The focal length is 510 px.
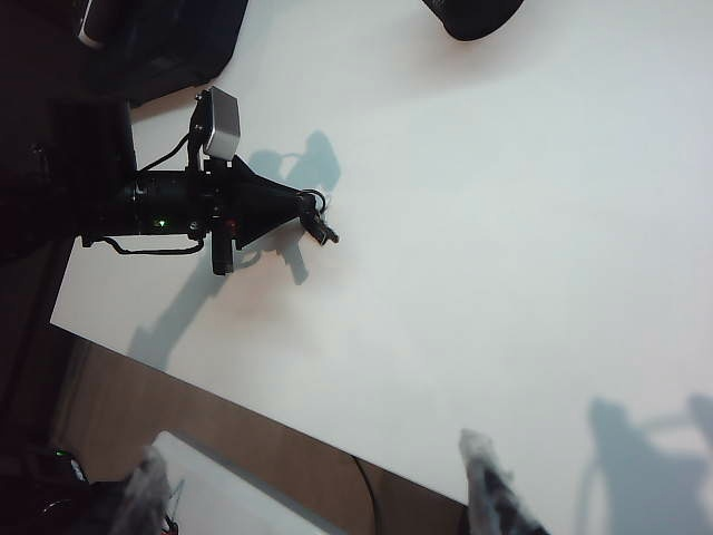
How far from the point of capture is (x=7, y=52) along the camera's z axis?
242.6cm

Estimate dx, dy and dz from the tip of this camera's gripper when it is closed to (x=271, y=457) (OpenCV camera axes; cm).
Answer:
(-27.8, 56.3, 149.6)

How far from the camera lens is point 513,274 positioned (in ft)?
1.15

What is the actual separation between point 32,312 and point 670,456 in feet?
10.17

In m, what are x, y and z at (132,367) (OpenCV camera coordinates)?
(-1.070, 0.470, 2.359)

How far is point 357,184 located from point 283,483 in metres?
1.30

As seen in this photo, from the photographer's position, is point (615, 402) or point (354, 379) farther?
point (354, 379)

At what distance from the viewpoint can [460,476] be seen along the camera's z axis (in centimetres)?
33.7

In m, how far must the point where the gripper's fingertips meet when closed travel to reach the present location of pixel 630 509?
0.25

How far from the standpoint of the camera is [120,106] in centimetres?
40.7

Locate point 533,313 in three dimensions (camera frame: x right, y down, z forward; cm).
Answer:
(11.2, 3.1, 33.3)

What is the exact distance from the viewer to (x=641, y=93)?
1.065ft

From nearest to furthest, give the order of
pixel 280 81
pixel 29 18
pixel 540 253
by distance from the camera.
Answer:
pixel 540 253
pixel 280 81
pixel 29 18

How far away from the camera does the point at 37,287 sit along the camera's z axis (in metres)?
2.71

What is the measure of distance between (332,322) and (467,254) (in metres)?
0.14

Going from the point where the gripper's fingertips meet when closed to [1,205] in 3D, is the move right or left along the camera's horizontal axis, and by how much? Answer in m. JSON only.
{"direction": "left", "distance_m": 0.252}

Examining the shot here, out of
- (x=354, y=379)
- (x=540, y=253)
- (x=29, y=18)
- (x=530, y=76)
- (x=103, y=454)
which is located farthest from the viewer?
(x=29, y=18)

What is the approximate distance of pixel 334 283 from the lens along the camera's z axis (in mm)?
463

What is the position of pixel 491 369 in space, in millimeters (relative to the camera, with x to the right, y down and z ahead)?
(87, 70, 342)

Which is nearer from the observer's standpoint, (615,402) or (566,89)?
(615,402)

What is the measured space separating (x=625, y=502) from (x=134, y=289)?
2.186ft

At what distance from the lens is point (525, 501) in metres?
0.31

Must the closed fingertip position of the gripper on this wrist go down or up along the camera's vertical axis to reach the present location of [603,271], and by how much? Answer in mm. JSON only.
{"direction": "up", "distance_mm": 34}

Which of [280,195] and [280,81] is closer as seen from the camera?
[280,195]

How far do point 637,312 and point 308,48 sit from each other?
1.541 feet

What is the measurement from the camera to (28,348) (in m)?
2.70

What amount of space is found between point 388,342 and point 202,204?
19.4 cm
